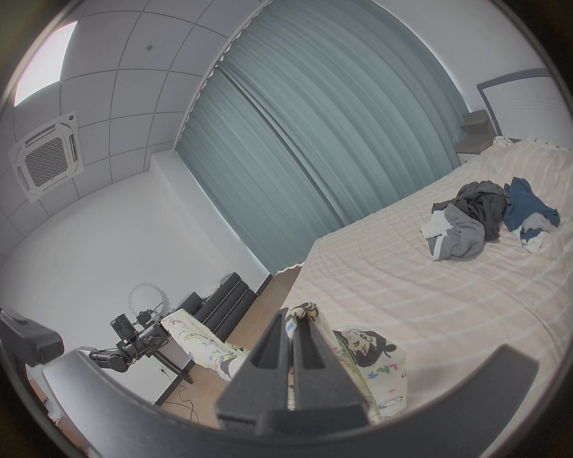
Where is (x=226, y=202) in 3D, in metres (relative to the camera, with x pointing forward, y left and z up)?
(2.260, 0.919, 0.413)

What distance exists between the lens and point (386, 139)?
1.077m

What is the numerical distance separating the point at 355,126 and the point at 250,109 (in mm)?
1136

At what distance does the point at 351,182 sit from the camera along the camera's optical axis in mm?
1400

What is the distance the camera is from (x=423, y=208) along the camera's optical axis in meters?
0.736

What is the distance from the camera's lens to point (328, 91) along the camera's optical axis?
42.25 inches

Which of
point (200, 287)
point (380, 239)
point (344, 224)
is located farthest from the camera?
point (200, 287)

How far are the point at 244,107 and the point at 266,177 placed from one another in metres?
0.876

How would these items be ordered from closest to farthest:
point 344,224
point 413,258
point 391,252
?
point 413,258 < point 391,252 < point 344,224

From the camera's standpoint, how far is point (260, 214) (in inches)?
82.44

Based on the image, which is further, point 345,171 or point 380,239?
point 345,171

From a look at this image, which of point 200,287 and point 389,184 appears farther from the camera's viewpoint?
point 200,287

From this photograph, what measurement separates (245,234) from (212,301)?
111.4 cm

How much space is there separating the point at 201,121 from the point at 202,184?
0.987 m

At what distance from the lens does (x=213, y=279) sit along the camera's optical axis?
219.2 centimetres

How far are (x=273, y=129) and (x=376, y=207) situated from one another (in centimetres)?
134.1

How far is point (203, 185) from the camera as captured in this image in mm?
2304

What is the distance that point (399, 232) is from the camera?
2.473 ft

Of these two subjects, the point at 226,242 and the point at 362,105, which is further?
the point at 226,242

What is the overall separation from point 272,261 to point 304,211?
43.17 inches

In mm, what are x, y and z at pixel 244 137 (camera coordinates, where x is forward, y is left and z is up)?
(1632, 490, 1079)

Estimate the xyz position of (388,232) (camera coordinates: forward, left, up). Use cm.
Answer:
(82.4, -62.0, -2.3)

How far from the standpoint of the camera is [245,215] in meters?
2.218
